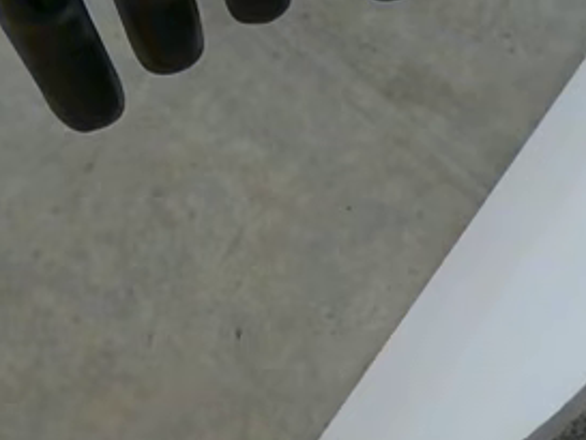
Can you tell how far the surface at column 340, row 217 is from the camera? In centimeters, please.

67.3

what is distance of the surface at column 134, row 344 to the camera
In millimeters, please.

647

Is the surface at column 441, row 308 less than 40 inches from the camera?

Yes.

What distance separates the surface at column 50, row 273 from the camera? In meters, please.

0.642

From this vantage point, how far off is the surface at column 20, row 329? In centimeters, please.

63.7

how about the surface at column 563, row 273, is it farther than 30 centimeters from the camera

Yes.

